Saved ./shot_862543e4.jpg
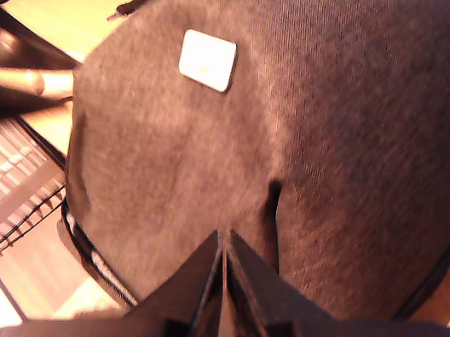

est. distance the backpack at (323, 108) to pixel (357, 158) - 3.0 cm
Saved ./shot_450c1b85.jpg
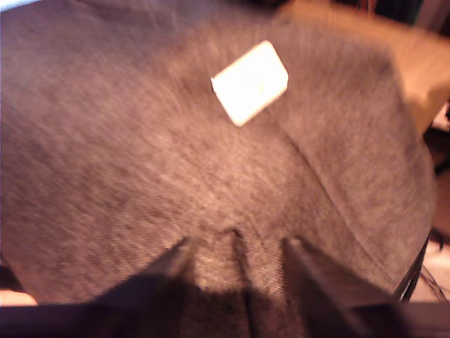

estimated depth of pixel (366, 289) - 8.5 cm
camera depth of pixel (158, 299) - 9.0 cm
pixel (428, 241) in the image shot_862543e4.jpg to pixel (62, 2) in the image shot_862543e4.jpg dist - 73.0 cm
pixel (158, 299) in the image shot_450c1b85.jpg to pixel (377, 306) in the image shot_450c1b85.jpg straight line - 5.6 cm
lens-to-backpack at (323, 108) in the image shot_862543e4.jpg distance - 18.9 cm
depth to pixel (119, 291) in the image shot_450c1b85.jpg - 8.7 cm
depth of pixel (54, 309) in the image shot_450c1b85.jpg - 5.9 cm
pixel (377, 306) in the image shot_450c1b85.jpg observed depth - 6.6 cm
